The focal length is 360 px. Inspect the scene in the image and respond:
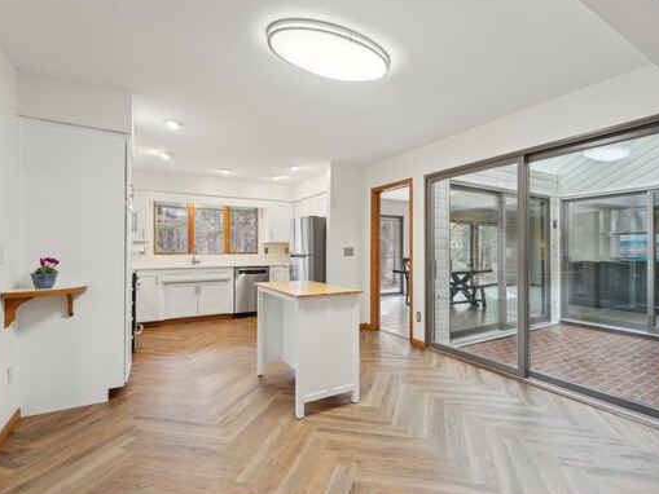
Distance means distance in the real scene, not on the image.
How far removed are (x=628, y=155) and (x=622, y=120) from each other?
59 centimetres

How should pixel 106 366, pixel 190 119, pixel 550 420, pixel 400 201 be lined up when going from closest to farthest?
pixel 550 420 → pixel 106 366 → pixel 190 119 → pixel 400 201

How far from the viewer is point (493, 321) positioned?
393cm

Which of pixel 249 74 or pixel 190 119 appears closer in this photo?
pixel 249 74

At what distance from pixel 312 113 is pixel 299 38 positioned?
1.32 m

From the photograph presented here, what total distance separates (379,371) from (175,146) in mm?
3627

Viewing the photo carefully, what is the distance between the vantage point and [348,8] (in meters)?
1.86

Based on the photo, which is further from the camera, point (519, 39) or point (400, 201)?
point (400, 201)

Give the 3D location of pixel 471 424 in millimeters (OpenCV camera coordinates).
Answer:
(984, 1221, 2358)

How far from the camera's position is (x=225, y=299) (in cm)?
623

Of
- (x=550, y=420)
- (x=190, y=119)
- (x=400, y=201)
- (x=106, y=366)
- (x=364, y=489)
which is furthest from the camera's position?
(x=400, y=201)

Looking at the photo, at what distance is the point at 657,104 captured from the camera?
7.13 feet

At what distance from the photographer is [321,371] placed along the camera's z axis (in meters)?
2.73

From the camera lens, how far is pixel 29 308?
2704 millimetres

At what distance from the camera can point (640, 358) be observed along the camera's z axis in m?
3.12

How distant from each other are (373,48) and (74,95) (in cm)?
230

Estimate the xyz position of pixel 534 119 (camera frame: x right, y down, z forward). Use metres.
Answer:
(1.81, -1.13, 2.98)

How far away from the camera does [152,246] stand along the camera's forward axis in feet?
20.5

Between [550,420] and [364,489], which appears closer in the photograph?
[364,489]

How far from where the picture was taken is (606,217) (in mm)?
3137

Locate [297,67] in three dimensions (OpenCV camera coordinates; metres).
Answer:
(-0.21, -1.25, 2.51)

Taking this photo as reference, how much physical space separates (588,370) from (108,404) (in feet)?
13.3

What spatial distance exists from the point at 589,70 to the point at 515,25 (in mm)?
875
